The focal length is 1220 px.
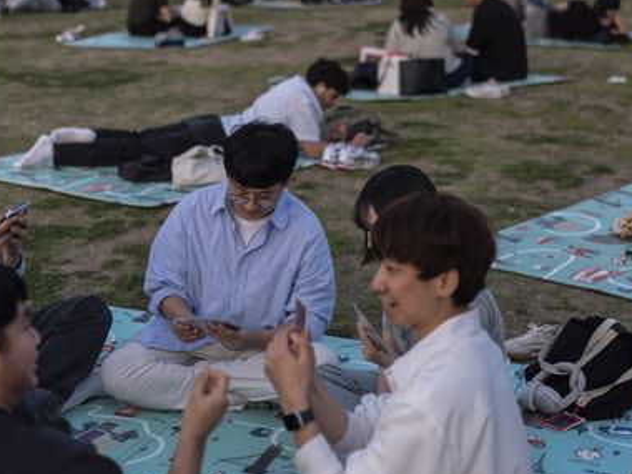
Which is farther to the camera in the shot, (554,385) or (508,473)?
(554,385)

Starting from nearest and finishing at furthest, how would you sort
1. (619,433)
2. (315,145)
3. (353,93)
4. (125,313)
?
(619,433) → (125,313) → (315,145) → (353,93)

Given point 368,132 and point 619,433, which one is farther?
point 368,132

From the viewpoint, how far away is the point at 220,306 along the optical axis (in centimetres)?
482

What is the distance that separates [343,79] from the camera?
27.4ft

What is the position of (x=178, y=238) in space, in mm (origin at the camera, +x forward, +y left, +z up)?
(4800, 541, -6)

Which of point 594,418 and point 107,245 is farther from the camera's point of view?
point 107,245

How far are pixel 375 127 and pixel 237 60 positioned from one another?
5.14 m

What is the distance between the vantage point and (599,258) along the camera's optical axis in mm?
6947

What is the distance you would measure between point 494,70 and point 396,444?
9955 mm

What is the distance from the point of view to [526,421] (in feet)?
16.1

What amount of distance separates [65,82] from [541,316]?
812cm

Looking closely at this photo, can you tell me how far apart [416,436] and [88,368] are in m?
2.61

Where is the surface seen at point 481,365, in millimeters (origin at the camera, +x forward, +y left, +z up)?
(2857, -385, -297)

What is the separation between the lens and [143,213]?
7.82 m

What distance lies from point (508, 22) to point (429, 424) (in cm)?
994

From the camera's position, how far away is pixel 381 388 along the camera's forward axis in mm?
3705

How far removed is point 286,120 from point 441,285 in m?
5.72

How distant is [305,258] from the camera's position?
15.6 feet

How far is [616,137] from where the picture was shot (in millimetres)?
10270

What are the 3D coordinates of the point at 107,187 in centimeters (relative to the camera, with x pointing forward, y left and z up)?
(841, 145, 35)

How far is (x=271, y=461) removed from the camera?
14.8 feet

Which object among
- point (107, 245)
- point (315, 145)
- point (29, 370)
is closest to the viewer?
point (29, 370)
